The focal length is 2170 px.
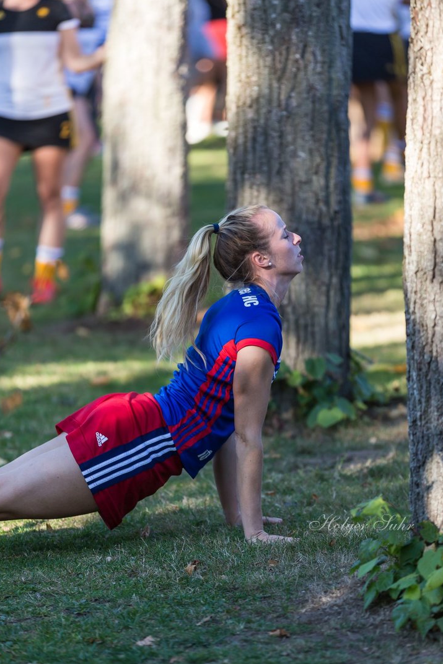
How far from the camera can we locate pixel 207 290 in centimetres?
771

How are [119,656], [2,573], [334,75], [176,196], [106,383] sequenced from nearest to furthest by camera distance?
[119,656], [2,573], [334,75], [106,383], [176,196]

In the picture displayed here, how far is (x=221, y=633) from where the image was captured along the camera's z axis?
5.94m

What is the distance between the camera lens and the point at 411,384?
20.7 feet

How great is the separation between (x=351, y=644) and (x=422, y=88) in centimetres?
156

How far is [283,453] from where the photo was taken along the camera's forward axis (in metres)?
10.2

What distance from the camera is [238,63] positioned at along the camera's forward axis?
9972 millimetres

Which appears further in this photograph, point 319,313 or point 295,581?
point 319,313

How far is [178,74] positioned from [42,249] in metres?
1.93

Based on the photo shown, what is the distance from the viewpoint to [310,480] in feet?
30.3

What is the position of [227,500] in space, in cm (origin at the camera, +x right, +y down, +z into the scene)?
(2, 62, 797)

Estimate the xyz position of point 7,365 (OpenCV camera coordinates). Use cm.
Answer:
(-140, 22, 1411)

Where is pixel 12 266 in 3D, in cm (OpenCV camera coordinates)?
(-203, -64, 2097)

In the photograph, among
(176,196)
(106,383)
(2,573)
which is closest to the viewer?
(2,573)

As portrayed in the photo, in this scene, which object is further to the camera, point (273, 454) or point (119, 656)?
point (273, 454)

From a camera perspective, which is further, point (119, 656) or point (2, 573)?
point (2, 573)

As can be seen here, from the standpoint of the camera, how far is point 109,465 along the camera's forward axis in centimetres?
729

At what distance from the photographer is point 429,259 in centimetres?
611

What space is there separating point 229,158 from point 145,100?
195 inches

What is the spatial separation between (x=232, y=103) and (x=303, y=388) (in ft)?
4.67

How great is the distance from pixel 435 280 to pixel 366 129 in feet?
53.7

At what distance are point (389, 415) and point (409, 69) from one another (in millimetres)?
4942

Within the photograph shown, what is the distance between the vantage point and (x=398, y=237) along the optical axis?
69.6ft
